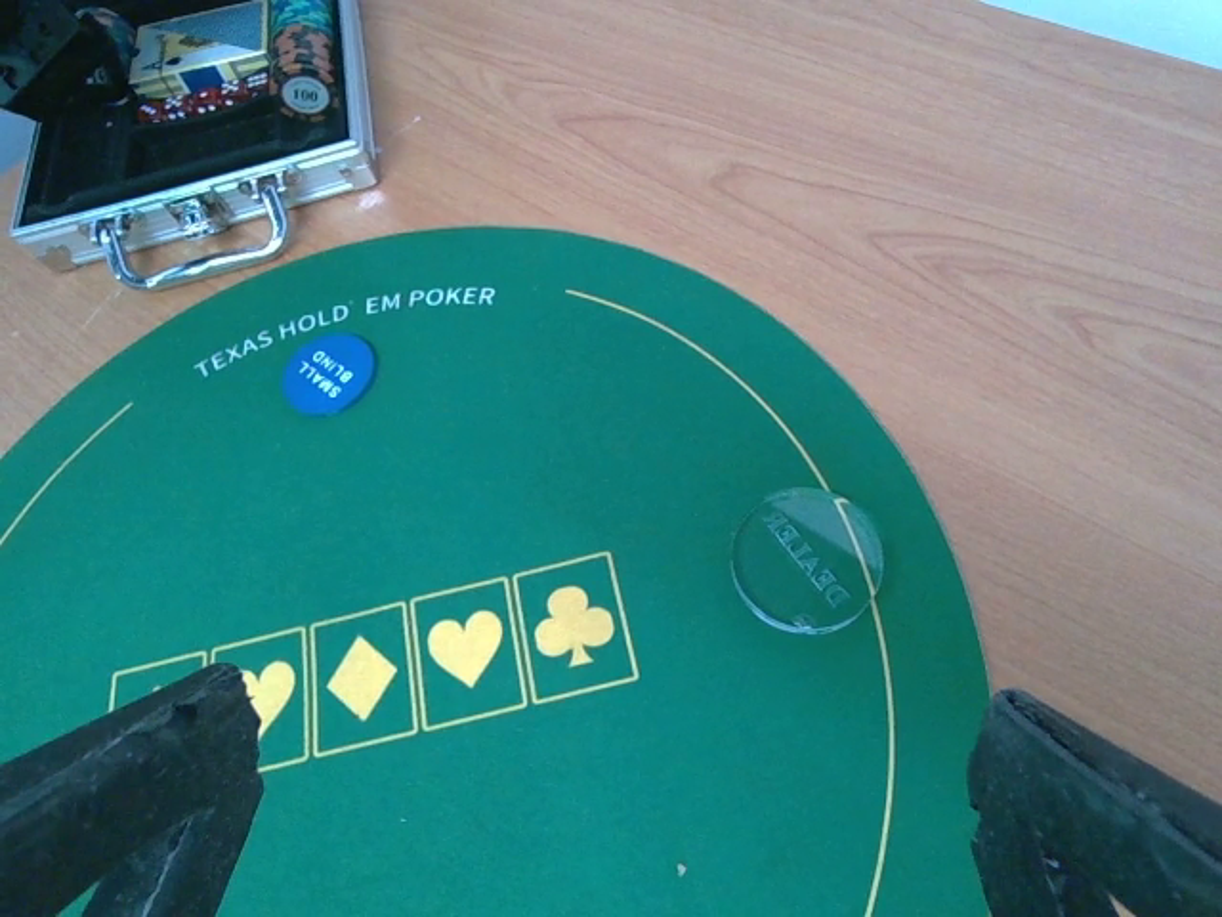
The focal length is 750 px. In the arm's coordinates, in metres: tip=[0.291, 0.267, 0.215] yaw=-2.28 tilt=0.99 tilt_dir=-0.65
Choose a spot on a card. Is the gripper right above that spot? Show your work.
Card: at (464, 629)
Spot straight below the gripper: (683, 807)
Error right in the picture ≈ -0.088 m
Error up in the picture ≈ 0.068 m
Picture right, in the arm's axes = (cos(yaw), sin(yaw)) = (cos(-2.28), sin(-2.28)) = (-0.651, -0.759)
Picture up, in the arm's axes = (-sin(yaw), cos(yaw)) = (0.759, -0.651)
Move = error right × picture right + error up × picture up = -0.088 × (-0.651, -0.759) + 0.068 × (0.759, -0.651) = (0.109, 0.023) m
Target = tip + move = (0.291, 0.267) + (0.109, 0.023) = (0.400, 0.290) m
Distance to move = √(0.109² + 0.023²) = 0.111 m
Lined up (within 0.02 m)? 0.111 ≥ 0.02, so no
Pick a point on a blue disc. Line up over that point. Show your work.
Blue disc: at (329, 373)
Spot straight below the gripper: (683, 807)
Error right in the picture ≈ -0.169 m
Error up in the picture ≈ 0.200 m
Picture right, in the arm's axes = (cos(yaw), sin(yaw)) = (cos(-2.28), sin(-2.28)) = (-0.651, -0.759)
Picture up, in the arm's axes = (-sin(yaw), cos(yaw)) = (0.759, -0.651)
Move = error right × picture right + error up × picture up = -0.169 × (-0.651, -0.759) + 0.200 × (0.759, -0.651) = (0.262, -0.002) m
Target = tip + move = (0.291, 0.267) + (0.262, -0.002) = (0.553, 0.265) m
Distance to move = √(0.262² + (-0.002)²) = 0.262 m
Lined up already (within 0.02 m)? 0.262 ≥ 0.02, so no
